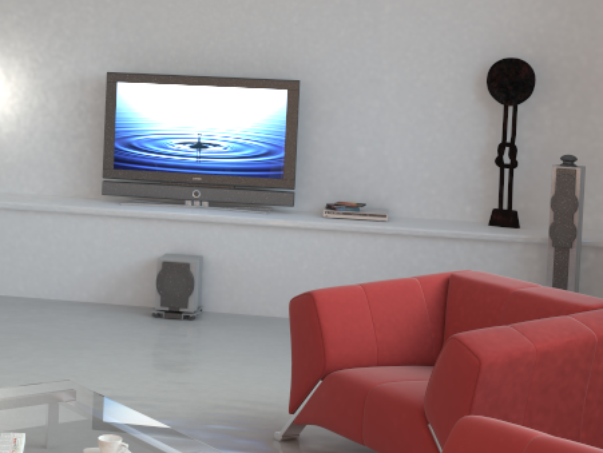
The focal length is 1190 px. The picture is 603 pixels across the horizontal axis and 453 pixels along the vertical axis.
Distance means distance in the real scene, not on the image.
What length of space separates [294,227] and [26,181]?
2.15 meters

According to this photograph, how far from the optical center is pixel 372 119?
833 centimetres

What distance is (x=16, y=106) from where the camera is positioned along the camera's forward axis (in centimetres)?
852

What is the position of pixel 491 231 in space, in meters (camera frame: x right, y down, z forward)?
(1.21, 0.03, 7.78)

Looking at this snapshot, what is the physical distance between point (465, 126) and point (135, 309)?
8.47ft

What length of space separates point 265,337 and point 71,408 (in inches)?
115

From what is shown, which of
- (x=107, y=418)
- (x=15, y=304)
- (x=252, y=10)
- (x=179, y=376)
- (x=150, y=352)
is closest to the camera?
(x=107, y=418)

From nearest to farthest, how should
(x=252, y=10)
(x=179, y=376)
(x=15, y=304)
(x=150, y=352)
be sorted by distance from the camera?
1. (x=179, y=376)
2. (x=150, y=352)
3. (x=15, y=304)
4. (x=252, y=10)

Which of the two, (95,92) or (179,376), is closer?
(179,376)

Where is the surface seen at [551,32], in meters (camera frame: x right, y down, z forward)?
(1.69, -1.32, 8.16)

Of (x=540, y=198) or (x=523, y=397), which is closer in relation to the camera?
(x=523, y=397)

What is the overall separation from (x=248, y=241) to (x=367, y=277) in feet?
2.66

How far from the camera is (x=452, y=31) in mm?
8217

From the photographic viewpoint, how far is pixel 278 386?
6.12m

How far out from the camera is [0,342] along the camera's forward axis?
21.9 feet

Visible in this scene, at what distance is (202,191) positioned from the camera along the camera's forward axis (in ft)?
27.0

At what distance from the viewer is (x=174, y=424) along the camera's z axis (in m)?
5.34

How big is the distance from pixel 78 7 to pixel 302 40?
1.65m

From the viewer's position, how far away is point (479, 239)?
304 inches

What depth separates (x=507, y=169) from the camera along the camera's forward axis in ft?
27.2

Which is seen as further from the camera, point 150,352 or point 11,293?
point 11,293

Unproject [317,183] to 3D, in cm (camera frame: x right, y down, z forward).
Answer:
(11, -30, 841)

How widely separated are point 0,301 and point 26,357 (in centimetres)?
159
